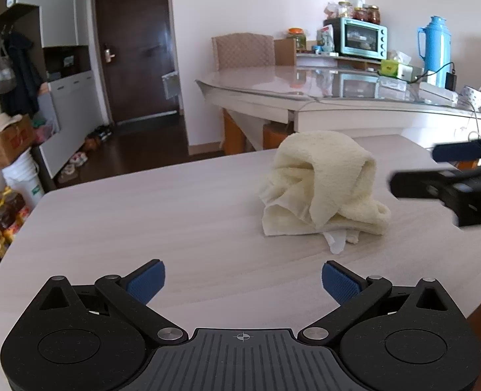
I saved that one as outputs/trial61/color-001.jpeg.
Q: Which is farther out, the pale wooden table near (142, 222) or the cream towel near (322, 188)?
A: the pale wooden table
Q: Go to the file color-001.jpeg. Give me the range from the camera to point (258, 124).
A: 0.53 meters
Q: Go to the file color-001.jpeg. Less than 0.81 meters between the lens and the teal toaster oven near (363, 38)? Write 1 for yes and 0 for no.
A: 0
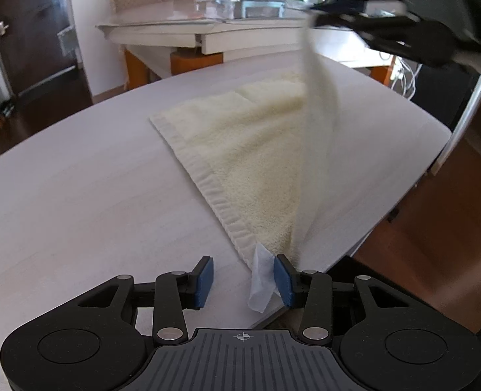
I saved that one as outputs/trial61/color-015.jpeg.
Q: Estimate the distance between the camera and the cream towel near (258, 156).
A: 0.24 meters
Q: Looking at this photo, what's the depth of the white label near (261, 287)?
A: 0.16 meters
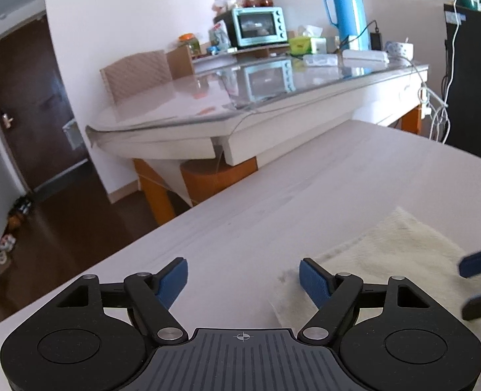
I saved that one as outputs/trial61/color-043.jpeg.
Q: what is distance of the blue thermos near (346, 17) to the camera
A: 0.69 meters
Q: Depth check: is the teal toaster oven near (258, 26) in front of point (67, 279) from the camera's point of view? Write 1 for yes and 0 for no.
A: 0
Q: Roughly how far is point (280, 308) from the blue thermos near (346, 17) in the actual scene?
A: 0.99 meters
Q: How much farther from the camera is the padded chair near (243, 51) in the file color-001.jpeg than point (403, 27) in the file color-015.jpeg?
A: 1.30 meters
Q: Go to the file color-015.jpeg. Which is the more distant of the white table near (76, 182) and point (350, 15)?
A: the white table near (76, 182)
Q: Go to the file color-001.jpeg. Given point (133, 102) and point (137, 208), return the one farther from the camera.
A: point (133, 102)
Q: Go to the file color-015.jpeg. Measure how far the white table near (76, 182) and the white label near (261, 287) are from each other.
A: 0.21 meters
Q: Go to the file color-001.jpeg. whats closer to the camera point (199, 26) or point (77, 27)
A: point (199, 26)
